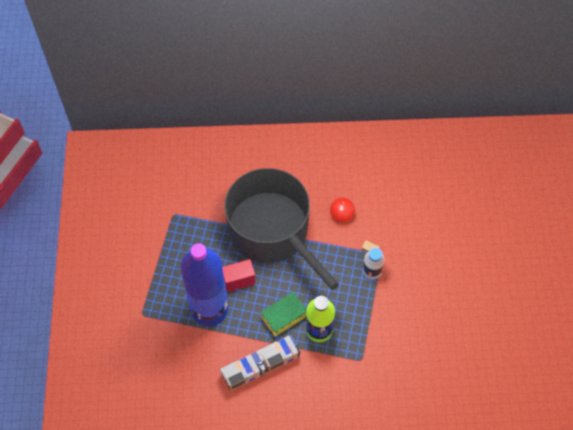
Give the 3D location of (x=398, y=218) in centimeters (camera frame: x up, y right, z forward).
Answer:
(-0.8, 27.6, 230.4)

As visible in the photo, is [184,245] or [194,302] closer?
[194,302]

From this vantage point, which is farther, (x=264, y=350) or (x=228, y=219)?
(x=228, y=219)

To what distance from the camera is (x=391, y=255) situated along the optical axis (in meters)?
2.25

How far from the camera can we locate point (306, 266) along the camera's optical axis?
2.24 metres

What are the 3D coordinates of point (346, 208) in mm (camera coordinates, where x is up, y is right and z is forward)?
(16, 145, 2255)

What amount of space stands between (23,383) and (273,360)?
1.30m

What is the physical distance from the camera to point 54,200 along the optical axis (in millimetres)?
3394

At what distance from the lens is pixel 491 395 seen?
6.865ft

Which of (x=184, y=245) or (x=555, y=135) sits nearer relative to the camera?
(x=184, y=245)

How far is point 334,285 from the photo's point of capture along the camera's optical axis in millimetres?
2064

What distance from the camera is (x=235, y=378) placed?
2071mm

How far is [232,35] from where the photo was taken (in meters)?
2.21

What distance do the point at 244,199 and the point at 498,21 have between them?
740 mm

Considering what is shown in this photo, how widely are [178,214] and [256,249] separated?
24.6cm

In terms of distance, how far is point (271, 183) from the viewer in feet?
7.51

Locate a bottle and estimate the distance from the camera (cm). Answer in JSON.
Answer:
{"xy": [373, 263], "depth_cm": 216.1}

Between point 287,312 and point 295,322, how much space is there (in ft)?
0.11
